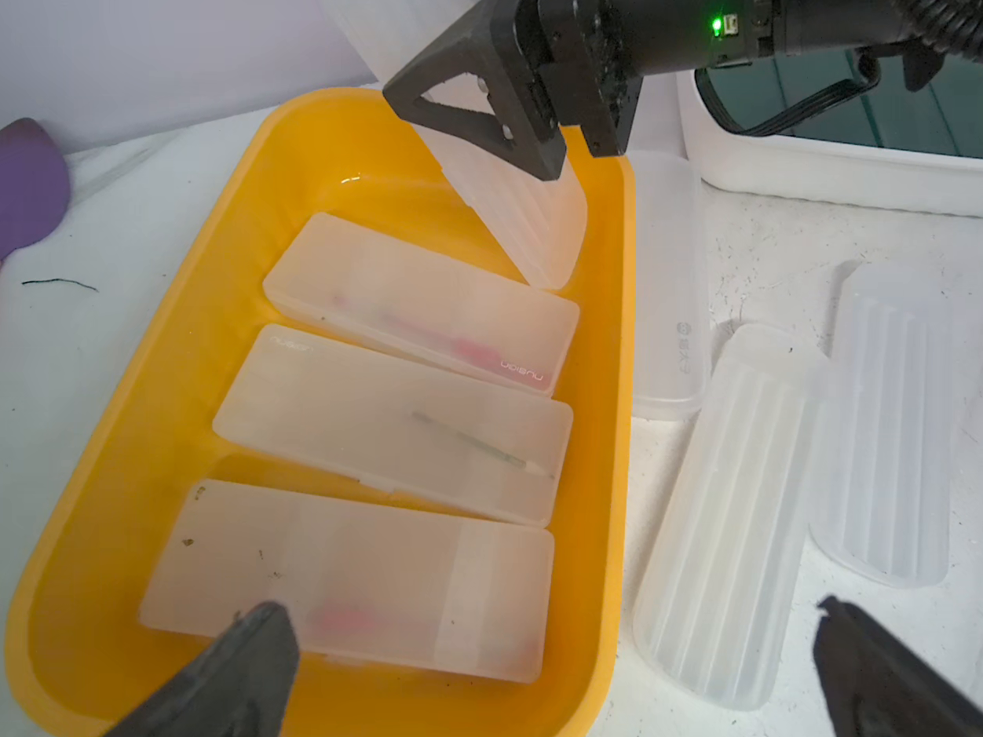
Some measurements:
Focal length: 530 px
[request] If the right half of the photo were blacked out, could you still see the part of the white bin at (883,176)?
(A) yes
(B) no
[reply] (B) no
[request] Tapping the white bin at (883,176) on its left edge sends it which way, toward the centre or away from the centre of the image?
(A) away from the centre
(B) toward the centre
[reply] (A) away from the centre
